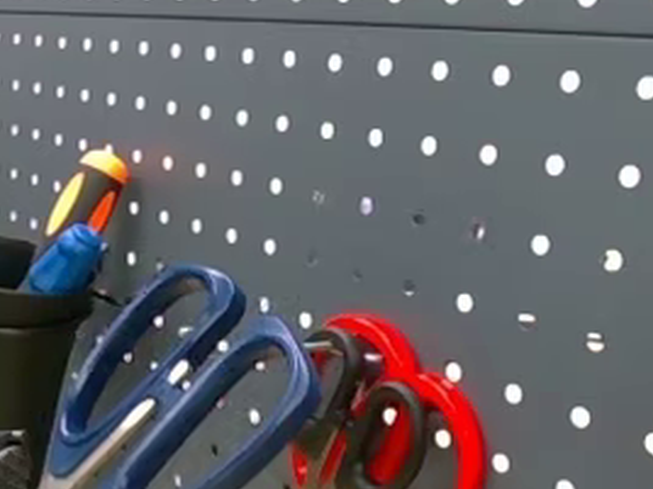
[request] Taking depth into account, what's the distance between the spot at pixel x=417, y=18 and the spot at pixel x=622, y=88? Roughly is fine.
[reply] Roughly 78 mm.
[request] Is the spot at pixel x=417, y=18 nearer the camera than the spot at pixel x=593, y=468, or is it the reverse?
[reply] The spot at pixel x=593, y=468, I think.
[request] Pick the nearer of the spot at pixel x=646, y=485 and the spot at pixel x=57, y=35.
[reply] The spot at pixel x=646, y=485 is closer to the camera.
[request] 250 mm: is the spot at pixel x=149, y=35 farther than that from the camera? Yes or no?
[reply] yes
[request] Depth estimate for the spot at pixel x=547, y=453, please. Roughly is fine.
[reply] Close to 287 mm.
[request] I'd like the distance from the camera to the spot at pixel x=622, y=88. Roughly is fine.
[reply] The depth is 270 mm.
